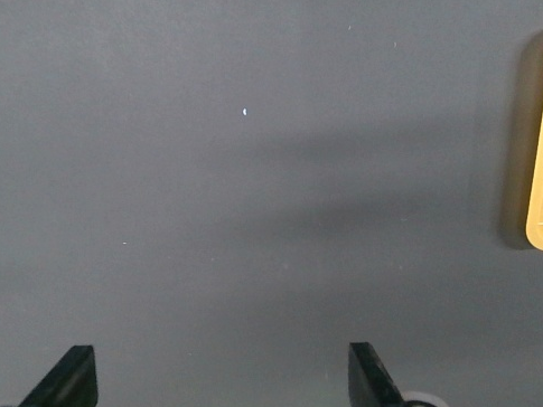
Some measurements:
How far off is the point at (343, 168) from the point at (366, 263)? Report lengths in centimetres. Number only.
13.1

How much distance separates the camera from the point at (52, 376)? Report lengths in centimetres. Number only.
12.3

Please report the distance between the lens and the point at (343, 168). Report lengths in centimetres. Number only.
51.6

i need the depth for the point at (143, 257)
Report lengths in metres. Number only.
0.536

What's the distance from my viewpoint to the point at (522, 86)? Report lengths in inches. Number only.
19.7

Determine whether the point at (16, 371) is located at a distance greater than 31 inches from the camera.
No.

